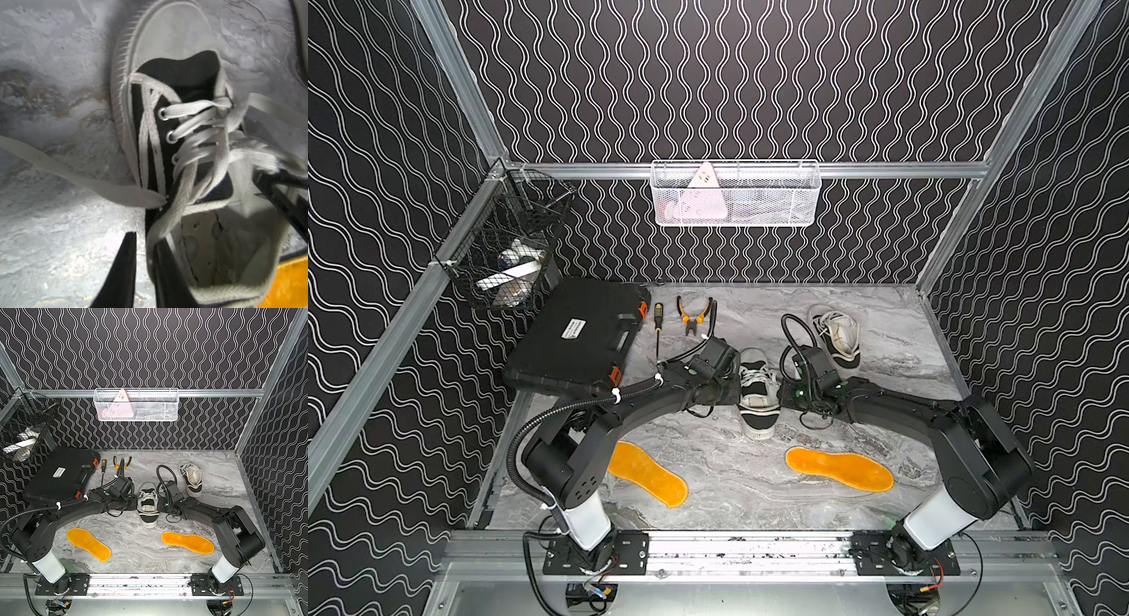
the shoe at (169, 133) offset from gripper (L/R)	Right 0.019 metres
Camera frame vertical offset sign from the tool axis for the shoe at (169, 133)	Up
